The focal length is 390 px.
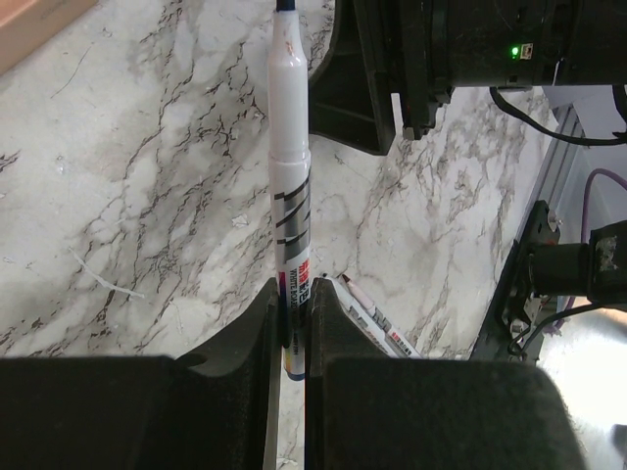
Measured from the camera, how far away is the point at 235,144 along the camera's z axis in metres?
0.244

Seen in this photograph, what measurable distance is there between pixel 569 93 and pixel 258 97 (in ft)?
1.843

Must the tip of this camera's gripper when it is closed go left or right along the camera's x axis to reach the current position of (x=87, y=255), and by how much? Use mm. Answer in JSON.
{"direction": "left", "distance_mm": 107}

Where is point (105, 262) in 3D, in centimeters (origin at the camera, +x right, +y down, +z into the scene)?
(-10.8, 1.2, 19.4)

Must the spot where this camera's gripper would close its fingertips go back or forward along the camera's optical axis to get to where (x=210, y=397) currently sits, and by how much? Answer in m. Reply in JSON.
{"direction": "back", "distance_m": 0.110}

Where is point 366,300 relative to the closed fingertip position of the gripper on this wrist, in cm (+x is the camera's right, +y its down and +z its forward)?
(4.5, 2.8, 14.8)

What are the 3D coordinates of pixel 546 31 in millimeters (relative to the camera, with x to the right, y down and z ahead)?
(95, -86, 157)

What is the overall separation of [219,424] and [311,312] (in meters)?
0.063

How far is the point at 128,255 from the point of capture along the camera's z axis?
0.660 feet

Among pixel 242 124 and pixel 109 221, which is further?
pixel 242 124

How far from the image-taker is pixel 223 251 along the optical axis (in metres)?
0.234

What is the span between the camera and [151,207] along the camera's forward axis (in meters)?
0.210

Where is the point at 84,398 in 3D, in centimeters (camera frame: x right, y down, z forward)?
(-2.0, 1.4, 3.3)

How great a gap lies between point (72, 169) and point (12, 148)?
0.97 inches

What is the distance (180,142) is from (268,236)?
0.259ft

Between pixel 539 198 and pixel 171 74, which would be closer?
pixel 171 74

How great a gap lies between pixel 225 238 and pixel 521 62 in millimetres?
179

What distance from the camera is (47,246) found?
0.179 metres

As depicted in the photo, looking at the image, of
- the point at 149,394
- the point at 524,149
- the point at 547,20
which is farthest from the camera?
the point at 524,149

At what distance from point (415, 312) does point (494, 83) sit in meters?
0.212

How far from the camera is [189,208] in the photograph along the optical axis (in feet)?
0.732

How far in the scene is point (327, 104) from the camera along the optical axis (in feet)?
0.760

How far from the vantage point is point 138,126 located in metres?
0.208

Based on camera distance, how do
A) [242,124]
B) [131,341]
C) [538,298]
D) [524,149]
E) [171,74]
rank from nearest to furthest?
[131,341] → [171,74] → [242,124] → [538,298] → [524,149]

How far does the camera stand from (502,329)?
435 millimetres

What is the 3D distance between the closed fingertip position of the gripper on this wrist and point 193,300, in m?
0.097
